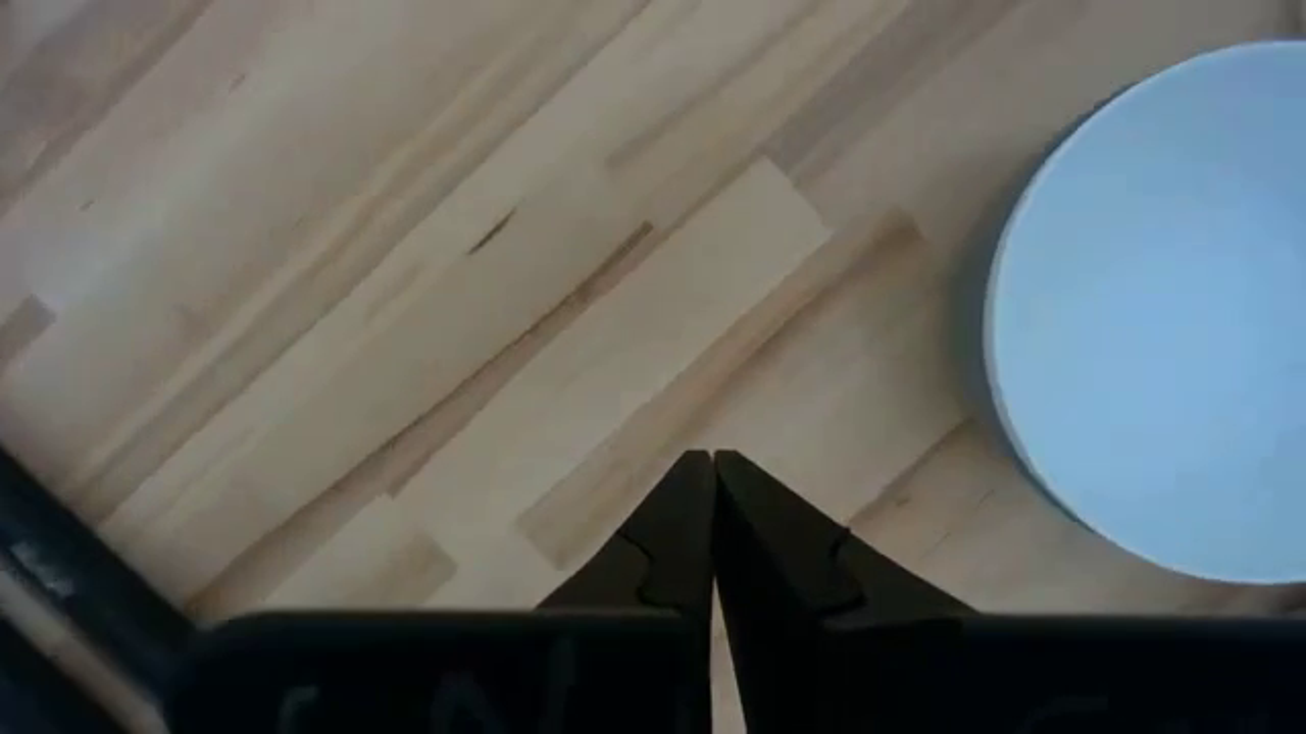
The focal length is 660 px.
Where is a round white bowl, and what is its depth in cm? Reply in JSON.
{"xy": [1145, 308], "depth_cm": 20.7}
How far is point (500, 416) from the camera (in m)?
0.266
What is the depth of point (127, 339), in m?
0.261
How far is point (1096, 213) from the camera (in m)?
0.199
